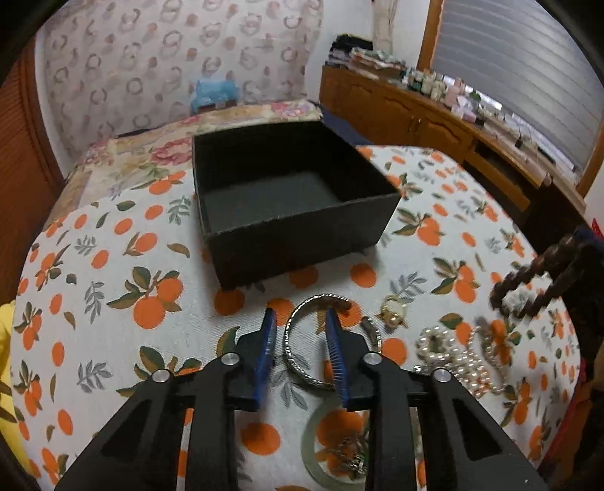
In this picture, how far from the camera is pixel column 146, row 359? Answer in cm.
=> 11 cm
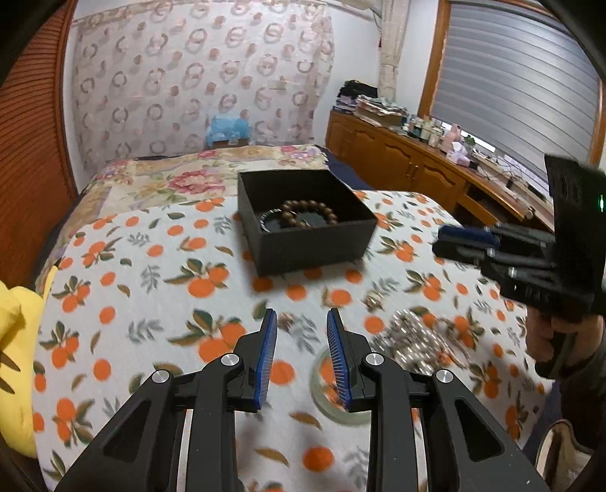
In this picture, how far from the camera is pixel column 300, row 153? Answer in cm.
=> 136 cm
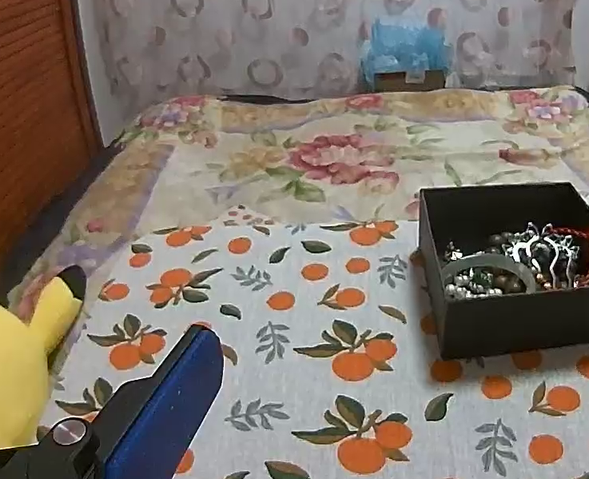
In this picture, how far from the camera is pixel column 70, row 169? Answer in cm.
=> 120 cm
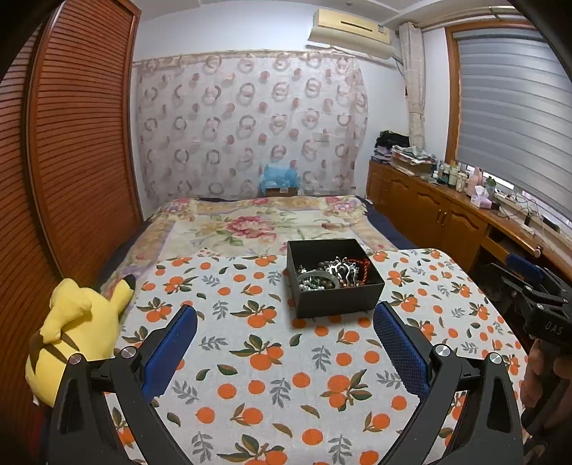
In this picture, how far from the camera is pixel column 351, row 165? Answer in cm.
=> 214 cm
